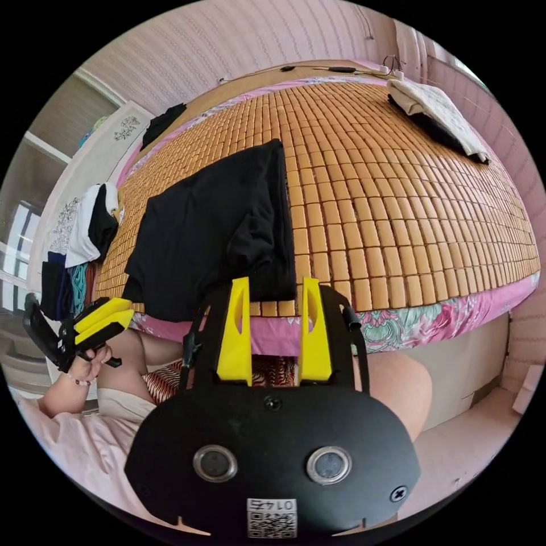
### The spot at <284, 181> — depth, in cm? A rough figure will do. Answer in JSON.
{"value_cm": 22}

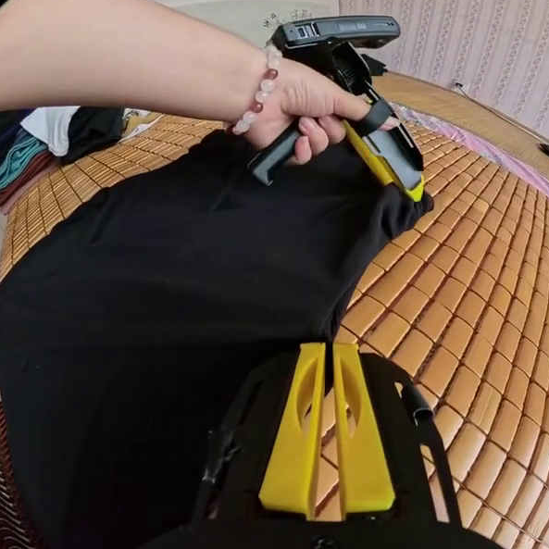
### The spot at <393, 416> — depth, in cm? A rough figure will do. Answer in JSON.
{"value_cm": 6}

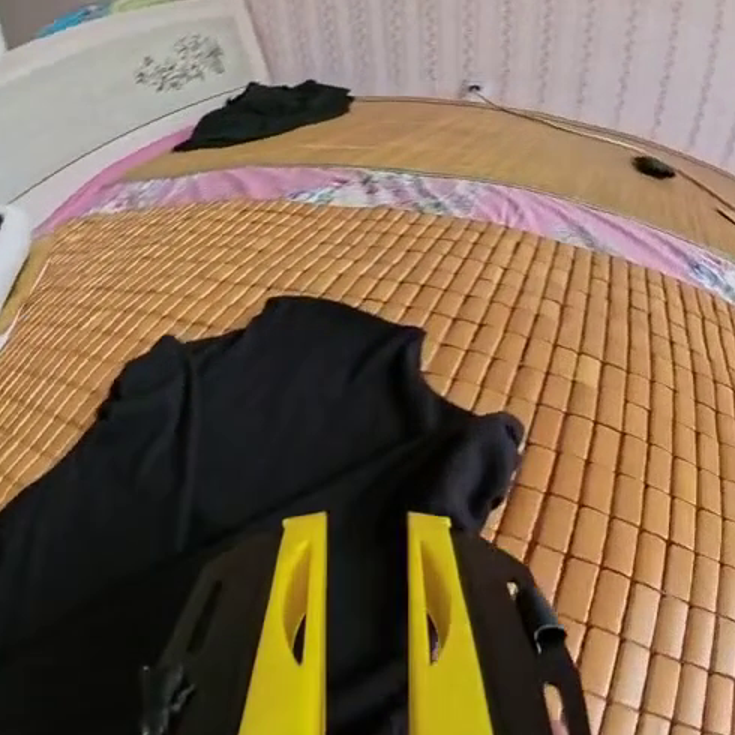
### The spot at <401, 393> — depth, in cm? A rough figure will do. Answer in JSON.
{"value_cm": 31}

